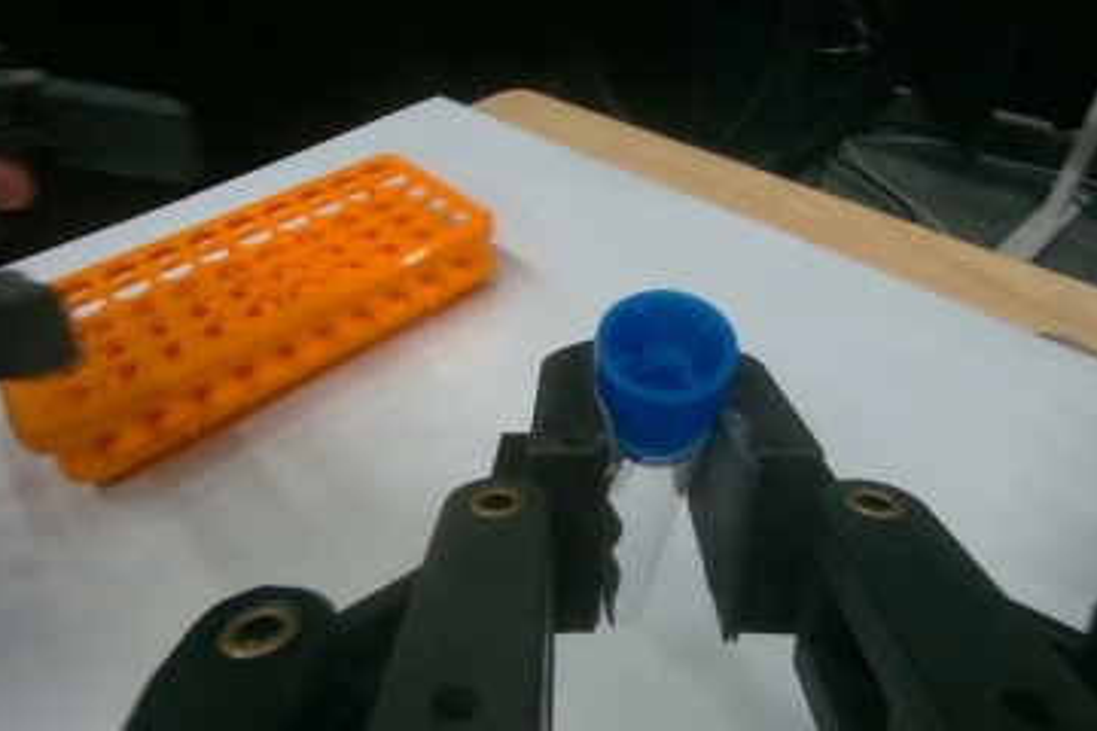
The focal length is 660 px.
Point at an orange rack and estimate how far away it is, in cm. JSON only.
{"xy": [230, 309], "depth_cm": 32.5}
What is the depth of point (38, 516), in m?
0.300
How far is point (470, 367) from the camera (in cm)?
35.6
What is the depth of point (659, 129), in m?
1.619
